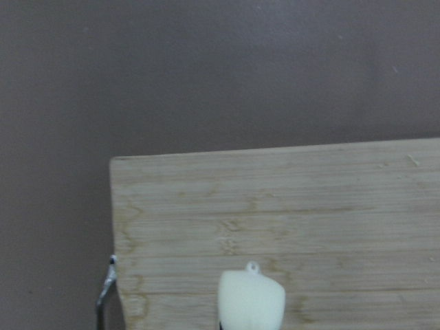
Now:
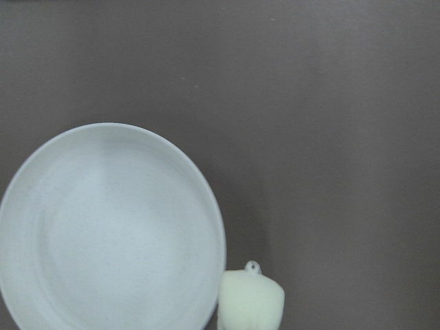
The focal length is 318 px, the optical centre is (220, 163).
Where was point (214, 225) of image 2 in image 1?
out of view
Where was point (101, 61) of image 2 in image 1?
out of view
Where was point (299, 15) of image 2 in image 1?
out of view
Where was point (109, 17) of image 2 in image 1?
out of view
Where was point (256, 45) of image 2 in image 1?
out of view
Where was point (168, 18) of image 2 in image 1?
out of view
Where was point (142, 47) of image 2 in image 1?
out of view
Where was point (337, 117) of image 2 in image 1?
out of view
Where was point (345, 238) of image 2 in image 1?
out of view
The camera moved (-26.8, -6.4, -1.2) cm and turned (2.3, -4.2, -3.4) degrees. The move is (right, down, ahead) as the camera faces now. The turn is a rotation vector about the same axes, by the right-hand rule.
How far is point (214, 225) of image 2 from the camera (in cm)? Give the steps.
In image 1: out of view, so can't triangulate
Estimated depth ~ 25.7 cm
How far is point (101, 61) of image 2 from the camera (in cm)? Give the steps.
In image 1: out of view, so can't triangulate
Estimated depth ~ 29.9 cm
